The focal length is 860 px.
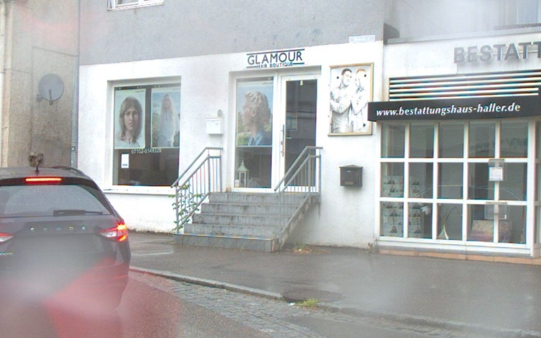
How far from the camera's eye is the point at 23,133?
21.7 m

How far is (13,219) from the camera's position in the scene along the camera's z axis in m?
7.92

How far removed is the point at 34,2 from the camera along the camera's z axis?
72.5 ft

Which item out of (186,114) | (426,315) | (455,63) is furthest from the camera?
(186,114)

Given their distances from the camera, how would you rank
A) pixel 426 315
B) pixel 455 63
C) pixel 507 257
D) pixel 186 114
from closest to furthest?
1. pixel 426 315
2. pixel 507 257
3. pixel 455 63
4. pixel 186 114

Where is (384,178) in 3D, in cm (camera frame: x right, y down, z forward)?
(203, 16, 1554)

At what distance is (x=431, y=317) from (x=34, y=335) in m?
4.03

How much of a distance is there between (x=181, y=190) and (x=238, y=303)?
28.4ft

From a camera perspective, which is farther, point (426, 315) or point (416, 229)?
point (416, 229)

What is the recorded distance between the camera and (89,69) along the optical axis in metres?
19.7

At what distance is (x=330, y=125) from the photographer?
54.0ft

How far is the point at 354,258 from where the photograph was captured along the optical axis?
16.1 metres

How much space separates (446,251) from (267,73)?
509cm

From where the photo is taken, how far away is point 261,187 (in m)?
19.1

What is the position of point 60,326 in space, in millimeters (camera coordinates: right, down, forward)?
(-1954, 1399, 7924)

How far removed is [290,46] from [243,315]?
343 inches

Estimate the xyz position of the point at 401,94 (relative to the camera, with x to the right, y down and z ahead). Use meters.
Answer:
(2.38, -1.28, 15.90)

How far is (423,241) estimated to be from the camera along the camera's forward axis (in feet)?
49.5

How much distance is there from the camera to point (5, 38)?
21413 millimetres

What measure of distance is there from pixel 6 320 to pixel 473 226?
960 centimetres

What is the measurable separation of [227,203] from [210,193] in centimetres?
74

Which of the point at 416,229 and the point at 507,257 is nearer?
the point at 507,257

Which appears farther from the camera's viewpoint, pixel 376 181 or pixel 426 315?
pixel 376 181
